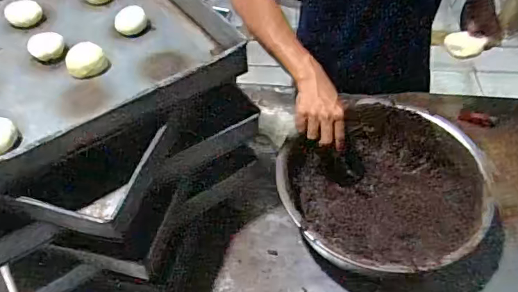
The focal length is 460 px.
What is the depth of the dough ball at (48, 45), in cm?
71.6
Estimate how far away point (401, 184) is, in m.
0.76
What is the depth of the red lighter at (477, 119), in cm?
99.3
